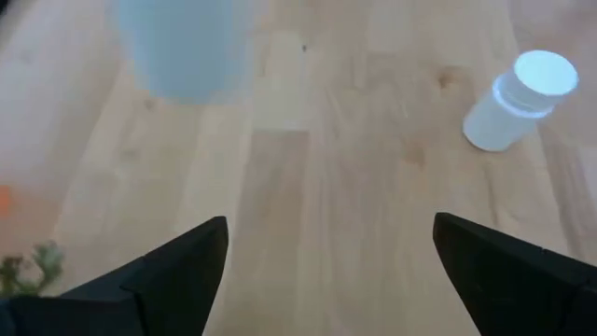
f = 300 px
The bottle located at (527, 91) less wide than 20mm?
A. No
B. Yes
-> A
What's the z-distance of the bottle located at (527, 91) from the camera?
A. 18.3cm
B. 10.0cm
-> A
